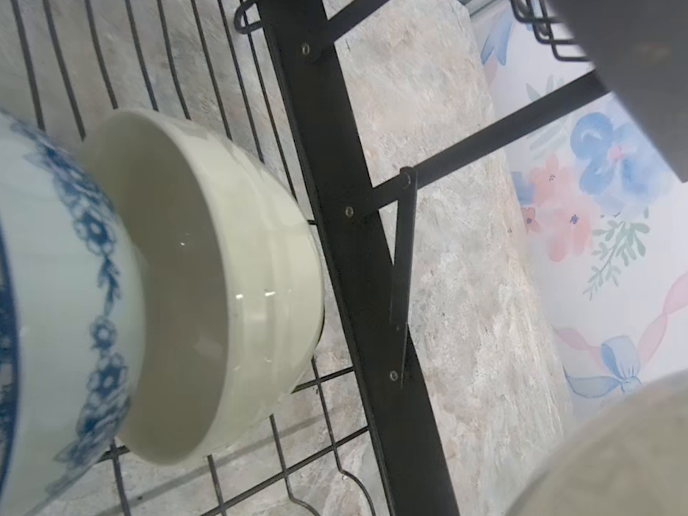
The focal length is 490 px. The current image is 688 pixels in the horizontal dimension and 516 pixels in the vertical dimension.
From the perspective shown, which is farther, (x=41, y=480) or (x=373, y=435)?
(x=373, y=435)

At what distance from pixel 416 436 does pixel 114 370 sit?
20.2 centimetres

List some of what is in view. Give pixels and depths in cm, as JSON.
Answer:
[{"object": "blue-patterned ceramic bowl", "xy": [7, 327], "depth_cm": 11.5}]

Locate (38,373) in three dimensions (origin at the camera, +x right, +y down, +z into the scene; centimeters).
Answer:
(-5.9, 2.3, 11.8)

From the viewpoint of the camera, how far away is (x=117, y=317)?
0.443ft

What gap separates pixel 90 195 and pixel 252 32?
10.33 inches

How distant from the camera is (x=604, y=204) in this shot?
63.2 cm

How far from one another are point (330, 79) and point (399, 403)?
18.8cm

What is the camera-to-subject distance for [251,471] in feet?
0.894

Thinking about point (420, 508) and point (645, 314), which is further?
point (645, 314)

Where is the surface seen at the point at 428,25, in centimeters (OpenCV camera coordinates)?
(10.5, -25.5, 60.2)

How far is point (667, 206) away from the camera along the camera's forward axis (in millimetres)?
577

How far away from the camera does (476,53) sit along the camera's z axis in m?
0.699

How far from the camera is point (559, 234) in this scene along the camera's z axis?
26.71 inches

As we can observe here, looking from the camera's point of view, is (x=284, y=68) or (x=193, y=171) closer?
(x=193, y=171)

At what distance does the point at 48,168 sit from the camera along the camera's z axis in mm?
136

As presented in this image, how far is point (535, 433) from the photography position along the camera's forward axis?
0.508 metres

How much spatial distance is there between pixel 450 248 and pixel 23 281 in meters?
0.408
